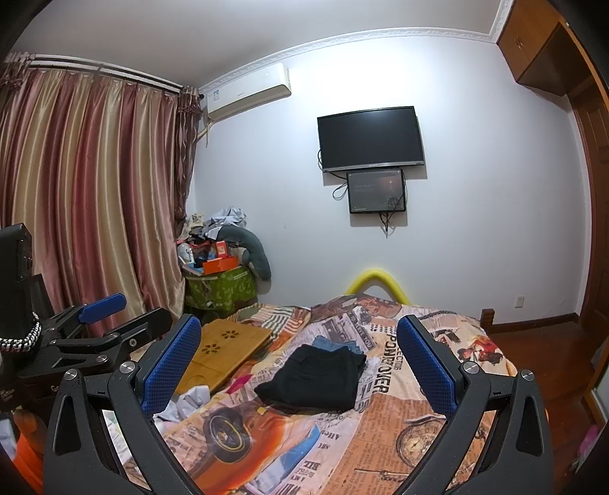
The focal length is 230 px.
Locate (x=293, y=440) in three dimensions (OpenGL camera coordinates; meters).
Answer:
(-0.009, -0.393, -0.378)

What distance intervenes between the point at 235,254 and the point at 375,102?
5.265 feet

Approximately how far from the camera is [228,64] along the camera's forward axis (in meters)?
1.619

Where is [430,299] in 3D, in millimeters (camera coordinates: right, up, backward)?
(978, -341, -1516)

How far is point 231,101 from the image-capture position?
171.9 cm

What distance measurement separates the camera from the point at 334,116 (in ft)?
4.941

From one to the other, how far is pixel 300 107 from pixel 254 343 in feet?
5.661

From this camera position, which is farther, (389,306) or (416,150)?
(416,150)

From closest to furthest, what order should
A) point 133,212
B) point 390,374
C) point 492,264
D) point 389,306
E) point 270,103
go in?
point 390,374
point 389,306
point 492,264
point 133,212
point 270,103

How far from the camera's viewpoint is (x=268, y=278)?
6.383 ft

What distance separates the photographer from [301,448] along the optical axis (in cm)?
33.0

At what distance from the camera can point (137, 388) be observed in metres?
0.063

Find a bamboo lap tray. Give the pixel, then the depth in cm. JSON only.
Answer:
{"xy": [225, 352], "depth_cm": 83.0}

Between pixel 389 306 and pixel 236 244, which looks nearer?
pixel 389 306

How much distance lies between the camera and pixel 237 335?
0.975m

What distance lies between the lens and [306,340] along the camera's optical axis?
32.52 inches

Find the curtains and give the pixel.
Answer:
(88,198)

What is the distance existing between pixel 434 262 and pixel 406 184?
59.0 centimetres

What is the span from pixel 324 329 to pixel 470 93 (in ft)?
6.311
